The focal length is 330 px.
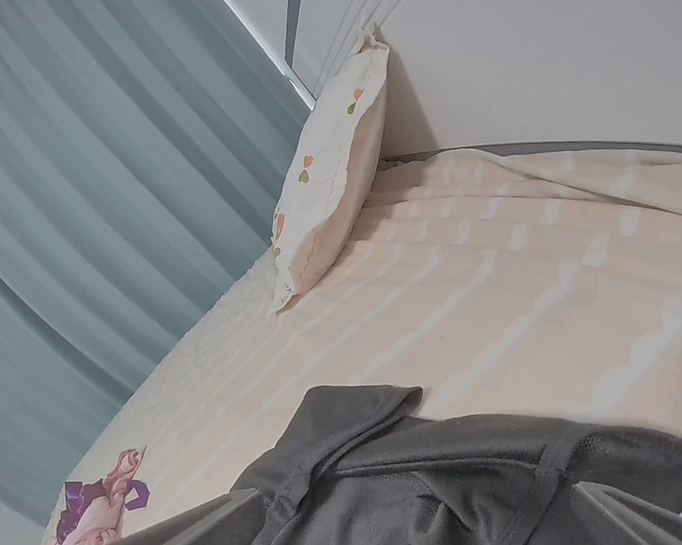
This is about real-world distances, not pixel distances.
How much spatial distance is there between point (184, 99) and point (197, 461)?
140.1cm

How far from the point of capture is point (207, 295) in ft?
4.95

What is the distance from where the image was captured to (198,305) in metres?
1.51

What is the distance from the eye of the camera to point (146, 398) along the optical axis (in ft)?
3.00

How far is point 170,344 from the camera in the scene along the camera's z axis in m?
1.52

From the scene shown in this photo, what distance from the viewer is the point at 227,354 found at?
0.58 metres

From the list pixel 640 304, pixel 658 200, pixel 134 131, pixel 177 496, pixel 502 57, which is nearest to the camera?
pixel 640 304

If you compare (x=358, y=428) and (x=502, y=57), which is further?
(x=502, y=57)

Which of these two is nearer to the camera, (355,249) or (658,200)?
(658,200)

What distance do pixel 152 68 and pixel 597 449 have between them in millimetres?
1707

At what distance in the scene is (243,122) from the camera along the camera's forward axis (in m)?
1.37

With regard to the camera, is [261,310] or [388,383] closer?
[388,383]

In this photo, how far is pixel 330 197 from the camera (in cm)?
48.2

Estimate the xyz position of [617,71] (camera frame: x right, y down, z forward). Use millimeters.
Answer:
(189, -158, 173)

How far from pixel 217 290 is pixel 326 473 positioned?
144.9 centimetres

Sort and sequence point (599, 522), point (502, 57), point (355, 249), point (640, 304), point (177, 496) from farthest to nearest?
point (355, 249)
point (177, 496)
point (502, 57)
point (640, 304)
point (599, 522)

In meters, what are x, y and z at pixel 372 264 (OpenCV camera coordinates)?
(0.039, -0.010, 0.421)

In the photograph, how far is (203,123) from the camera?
52.51 inches

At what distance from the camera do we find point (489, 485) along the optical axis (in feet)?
0.38

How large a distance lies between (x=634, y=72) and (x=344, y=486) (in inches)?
13.43

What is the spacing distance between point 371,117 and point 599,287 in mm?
402

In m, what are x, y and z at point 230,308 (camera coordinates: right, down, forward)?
(-0.287, 0.088, 0.854)

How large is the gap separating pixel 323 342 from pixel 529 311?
0.22m
